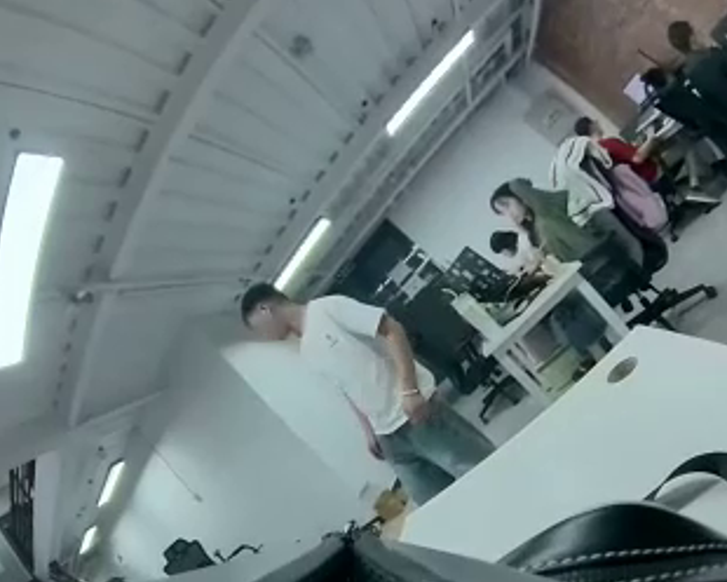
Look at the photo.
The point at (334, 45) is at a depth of 8.0 ft.
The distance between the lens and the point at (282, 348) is 13.5 ft.
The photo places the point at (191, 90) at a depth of 5.6 ft.
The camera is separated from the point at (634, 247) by 5.3 ft.
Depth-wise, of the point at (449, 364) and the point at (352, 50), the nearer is the point at (352, 50).
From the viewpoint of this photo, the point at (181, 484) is 12.1 ft away.
